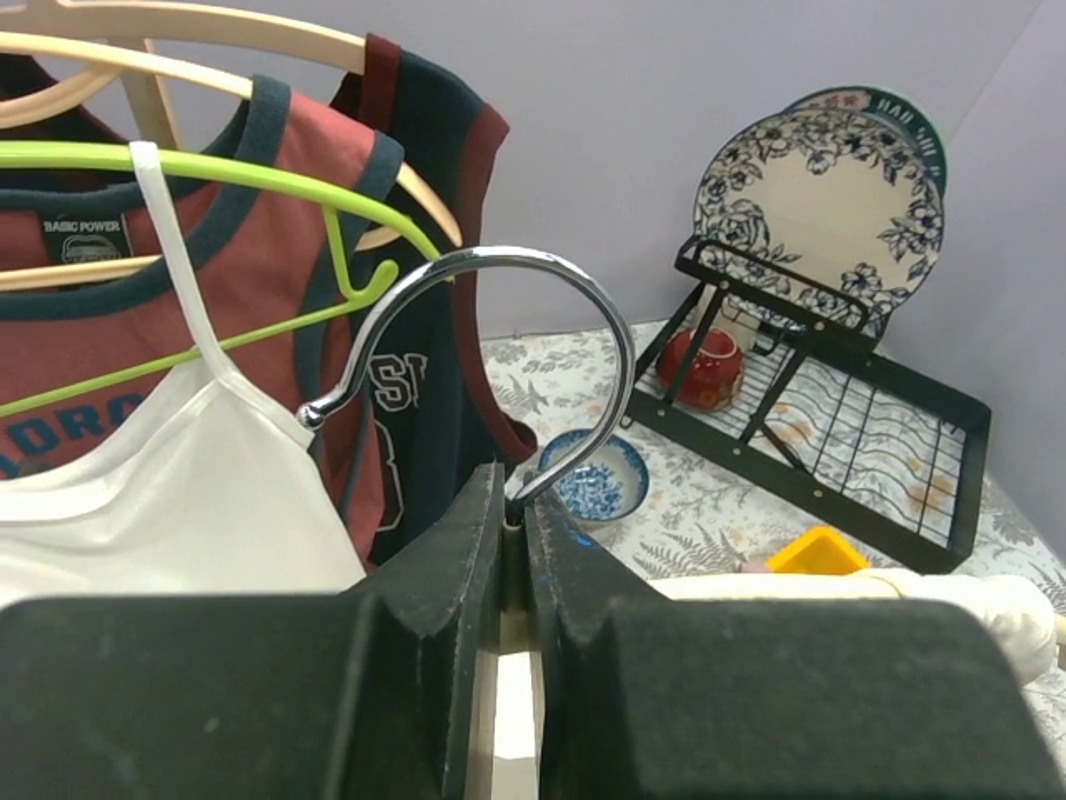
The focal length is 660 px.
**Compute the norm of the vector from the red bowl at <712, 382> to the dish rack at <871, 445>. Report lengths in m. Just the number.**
0.231

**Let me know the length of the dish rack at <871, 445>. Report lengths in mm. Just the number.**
417

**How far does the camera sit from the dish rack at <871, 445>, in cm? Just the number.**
82.5

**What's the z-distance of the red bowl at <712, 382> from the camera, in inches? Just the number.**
31.3

